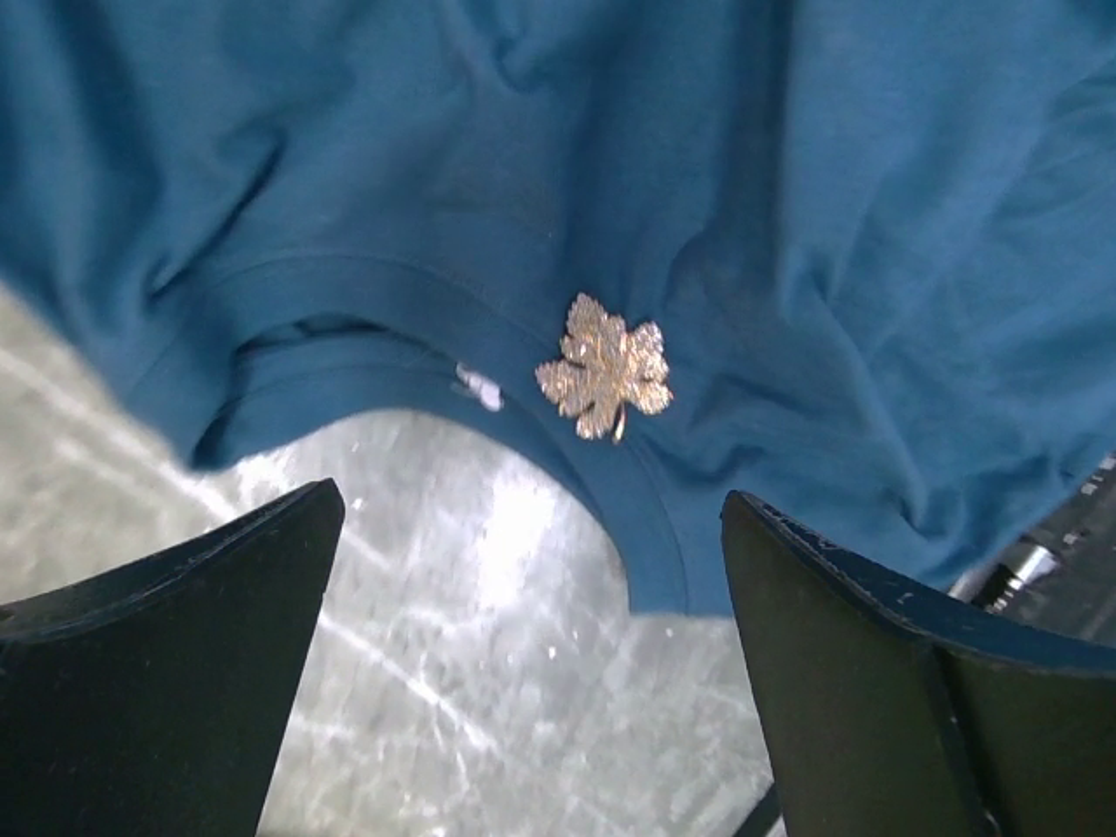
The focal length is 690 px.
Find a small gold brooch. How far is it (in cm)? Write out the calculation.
Pixel: (614, 367)
Opposite edges: (577, 433), (634, 327)
Apparent size = √((634 − 577)² + (433 − 327)²) = 120 px
Actual size ≈ 3.7 cm
Depth = focal length × actual size ÷ apparent size = 690 × 3.7 ÷ 120 = 21.3 cm
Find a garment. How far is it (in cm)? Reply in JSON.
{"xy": [288, 210], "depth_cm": 18.2}
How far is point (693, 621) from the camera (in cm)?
25.4
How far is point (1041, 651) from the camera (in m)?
0.066
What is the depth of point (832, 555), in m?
0.104
